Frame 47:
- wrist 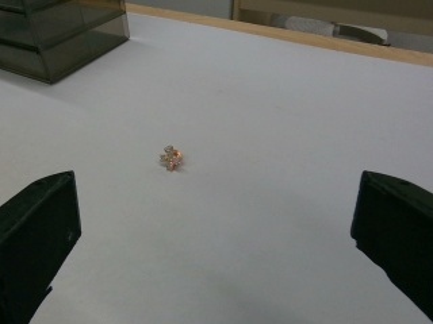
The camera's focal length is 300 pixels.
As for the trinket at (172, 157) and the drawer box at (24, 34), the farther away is the drawer box.
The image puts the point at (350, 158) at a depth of 223 mm.
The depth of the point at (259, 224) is 177 mm.
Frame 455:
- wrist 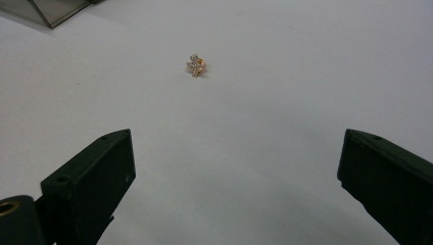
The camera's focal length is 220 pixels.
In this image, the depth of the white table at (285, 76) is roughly 182 mm.
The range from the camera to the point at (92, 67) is 193 mm.
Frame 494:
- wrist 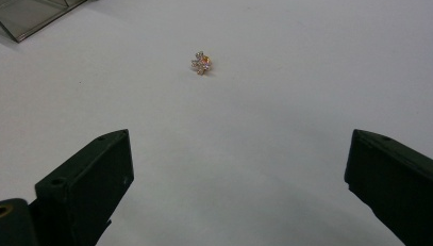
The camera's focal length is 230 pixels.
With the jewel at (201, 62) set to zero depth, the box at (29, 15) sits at 63 mm.
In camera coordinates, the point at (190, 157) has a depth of 139 mm.
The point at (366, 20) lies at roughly 226 mm from the camera.
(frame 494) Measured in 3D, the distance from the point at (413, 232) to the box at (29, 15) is 341 mm.
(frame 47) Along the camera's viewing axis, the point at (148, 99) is 271 mm out.
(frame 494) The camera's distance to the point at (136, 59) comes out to 197 mm.
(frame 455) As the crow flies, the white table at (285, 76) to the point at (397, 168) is 128 mm.
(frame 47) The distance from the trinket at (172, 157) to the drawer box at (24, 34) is 194 mm.
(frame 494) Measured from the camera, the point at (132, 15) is 240 mm away.
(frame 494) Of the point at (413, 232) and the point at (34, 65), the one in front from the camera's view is the point at (413, 232).
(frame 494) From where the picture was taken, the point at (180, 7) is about 248 mm away.
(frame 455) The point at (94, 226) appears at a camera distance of 63 mm.
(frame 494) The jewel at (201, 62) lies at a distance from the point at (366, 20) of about 175 mm.
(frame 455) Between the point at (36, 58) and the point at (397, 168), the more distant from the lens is the point at (36, 58).
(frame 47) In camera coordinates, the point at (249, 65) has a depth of 324 mm.
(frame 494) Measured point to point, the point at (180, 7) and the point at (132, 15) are 51 mm apart.
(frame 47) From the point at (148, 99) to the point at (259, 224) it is 161 mm.
